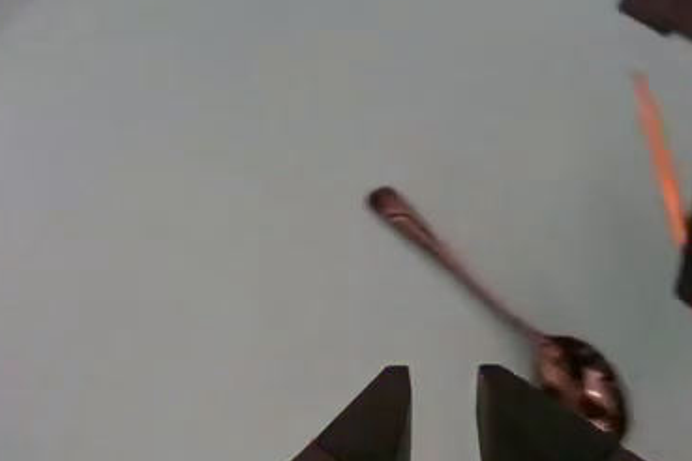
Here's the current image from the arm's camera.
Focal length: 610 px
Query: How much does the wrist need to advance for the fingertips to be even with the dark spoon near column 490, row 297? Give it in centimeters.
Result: 18.1 cm in the pointing direction.
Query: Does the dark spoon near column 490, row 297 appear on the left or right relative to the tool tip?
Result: Right, judging by the image.
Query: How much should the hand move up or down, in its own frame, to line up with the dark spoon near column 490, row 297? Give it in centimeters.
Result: Move the gripper 5.2 cm down.
